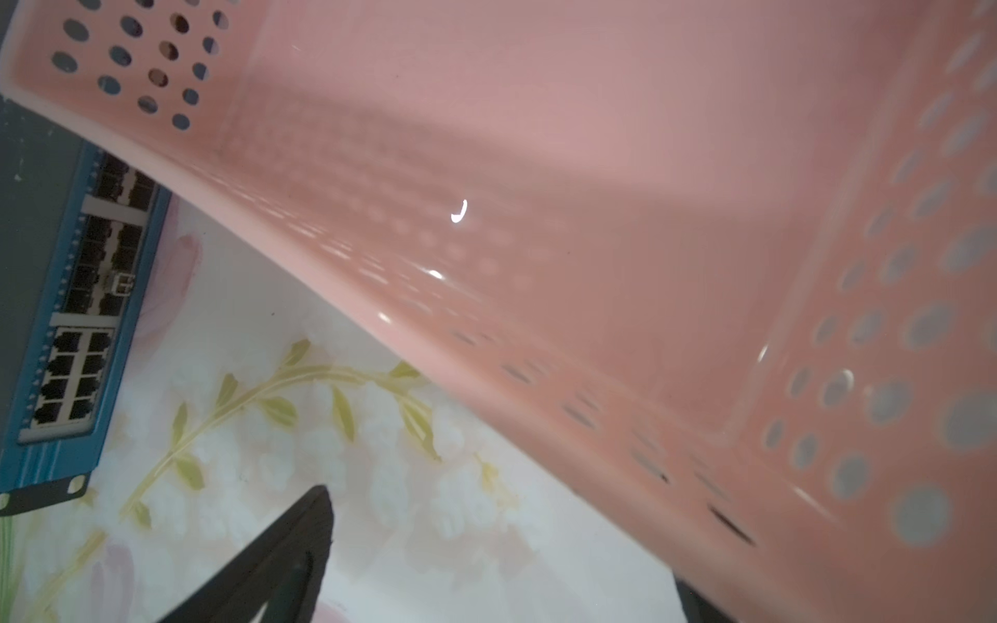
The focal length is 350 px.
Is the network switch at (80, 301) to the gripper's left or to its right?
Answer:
left
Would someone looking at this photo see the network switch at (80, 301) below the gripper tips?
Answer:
no
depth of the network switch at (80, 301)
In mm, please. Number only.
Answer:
216
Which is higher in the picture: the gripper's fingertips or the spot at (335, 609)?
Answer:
the gripper's fingertips
